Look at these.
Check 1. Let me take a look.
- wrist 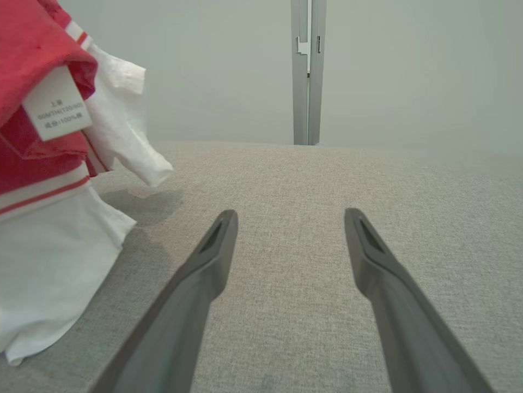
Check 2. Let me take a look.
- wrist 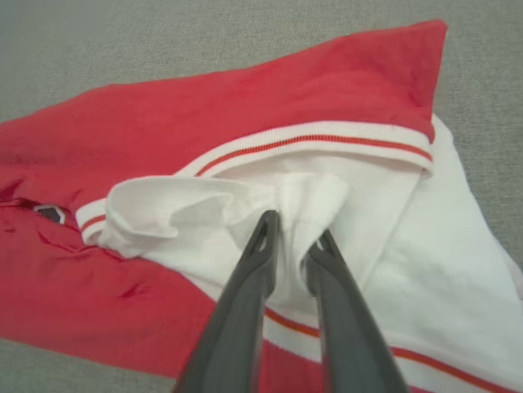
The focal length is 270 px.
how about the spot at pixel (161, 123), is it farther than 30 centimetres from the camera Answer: No
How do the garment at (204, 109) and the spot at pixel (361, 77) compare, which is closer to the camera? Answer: spot at pixel (361, 77)
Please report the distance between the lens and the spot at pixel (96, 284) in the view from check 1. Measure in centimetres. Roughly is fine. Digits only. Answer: 21
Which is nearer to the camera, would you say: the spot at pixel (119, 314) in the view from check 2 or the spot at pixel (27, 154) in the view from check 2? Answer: spot at pixel (119, 314) in the view from check 2
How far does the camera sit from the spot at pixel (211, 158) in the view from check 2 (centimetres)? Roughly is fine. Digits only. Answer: 14
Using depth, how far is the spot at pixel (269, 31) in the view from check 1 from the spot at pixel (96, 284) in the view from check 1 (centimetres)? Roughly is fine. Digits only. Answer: 59
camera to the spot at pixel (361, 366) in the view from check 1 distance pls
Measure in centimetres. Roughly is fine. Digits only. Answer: 16
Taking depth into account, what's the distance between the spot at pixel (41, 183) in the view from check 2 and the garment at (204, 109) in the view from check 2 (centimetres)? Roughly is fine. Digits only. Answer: 11
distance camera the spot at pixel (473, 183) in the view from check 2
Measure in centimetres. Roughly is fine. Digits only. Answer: 12
